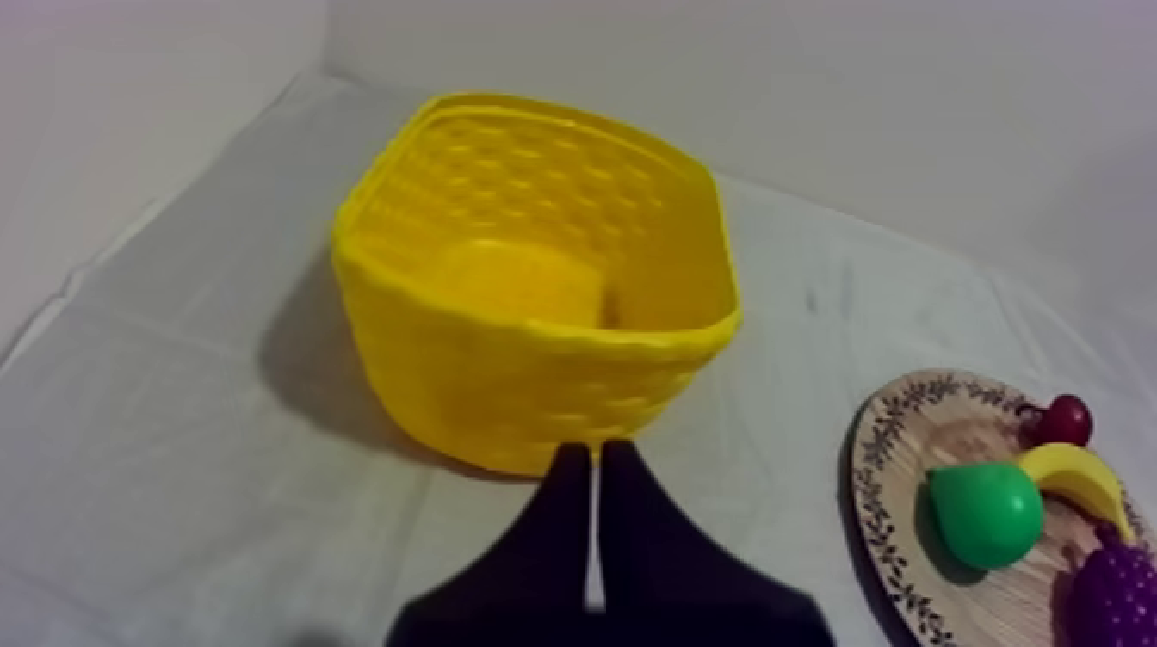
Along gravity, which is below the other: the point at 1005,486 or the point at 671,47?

the point at 1005,486

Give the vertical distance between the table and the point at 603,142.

~9.5 cm

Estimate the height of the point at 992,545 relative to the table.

~4.0 cm

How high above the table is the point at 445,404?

~5.2 cm

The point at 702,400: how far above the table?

~0.0 cm

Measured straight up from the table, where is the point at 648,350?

~10.9 cm

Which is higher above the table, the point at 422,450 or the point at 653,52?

the point at 653,52

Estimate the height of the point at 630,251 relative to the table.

~3.0 cm

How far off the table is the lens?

~27.8 cm

